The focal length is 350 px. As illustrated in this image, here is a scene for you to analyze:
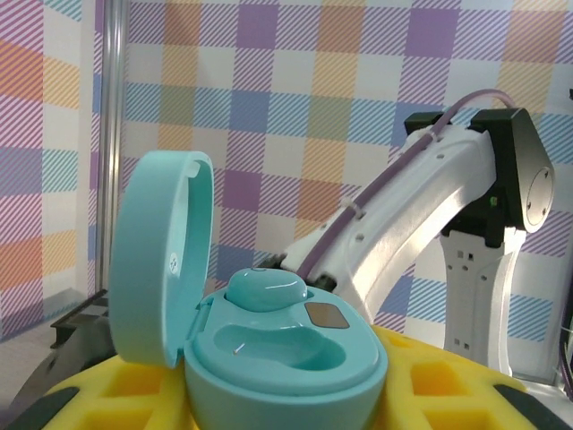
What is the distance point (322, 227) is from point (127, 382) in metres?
0.187

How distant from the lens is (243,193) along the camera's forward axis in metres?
0.801

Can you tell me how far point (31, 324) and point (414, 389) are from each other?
0.867m

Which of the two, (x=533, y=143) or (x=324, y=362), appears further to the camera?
(x=533, y=143)

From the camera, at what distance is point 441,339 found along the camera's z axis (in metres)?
0.739

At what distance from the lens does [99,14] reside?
30.48 inches

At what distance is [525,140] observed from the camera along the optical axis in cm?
25.5

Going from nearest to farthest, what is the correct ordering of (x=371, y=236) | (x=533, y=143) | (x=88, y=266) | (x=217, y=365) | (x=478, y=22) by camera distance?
(x=217, y=365) → (x=371, y=236) → (x=533, y=143) → (x=478, y=22) → (x=88, y=266)

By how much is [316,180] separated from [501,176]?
1.651ft

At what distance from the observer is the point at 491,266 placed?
1.034 feet

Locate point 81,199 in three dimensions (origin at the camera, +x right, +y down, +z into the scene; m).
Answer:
(-0.459, -0.039, 0.803)

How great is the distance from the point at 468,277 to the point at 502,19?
568mm

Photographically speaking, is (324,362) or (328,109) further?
(328,109)

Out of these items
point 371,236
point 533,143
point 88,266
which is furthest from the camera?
point 88,266

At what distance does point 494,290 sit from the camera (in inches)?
12.66

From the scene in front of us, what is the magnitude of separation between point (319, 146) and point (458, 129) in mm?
494

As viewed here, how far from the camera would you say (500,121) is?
245 millimetres

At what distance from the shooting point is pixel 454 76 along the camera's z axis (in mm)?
672

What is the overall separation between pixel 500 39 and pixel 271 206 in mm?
545

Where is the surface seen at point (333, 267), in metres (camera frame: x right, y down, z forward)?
(0.031, 0.030, 0.208)

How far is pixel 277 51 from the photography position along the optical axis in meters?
0.741

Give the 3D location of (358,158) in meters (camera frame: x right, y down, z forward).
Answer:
(0.161, -0.121, 0.733)
